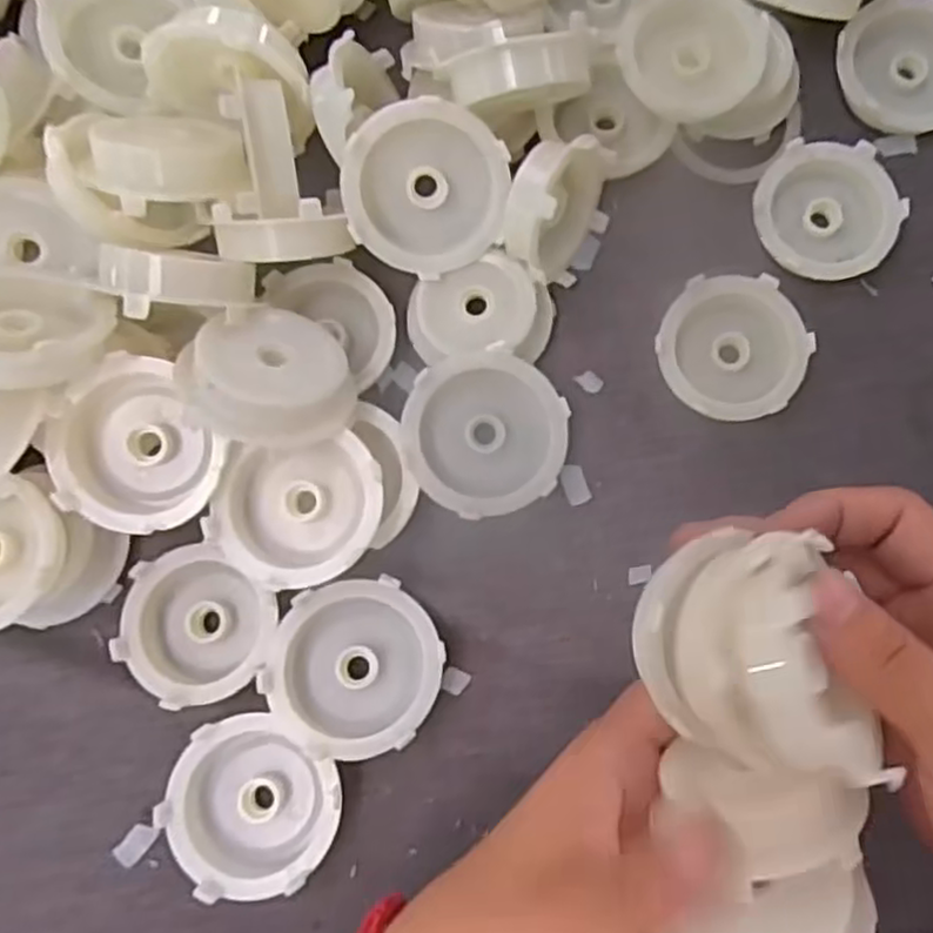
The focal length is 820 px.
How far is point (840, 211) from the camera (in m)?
0.307
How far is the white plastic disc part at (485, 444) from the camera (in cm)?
29.5
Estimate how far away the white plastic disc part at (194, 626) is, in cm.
27.9
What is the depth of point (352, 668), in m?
0.271
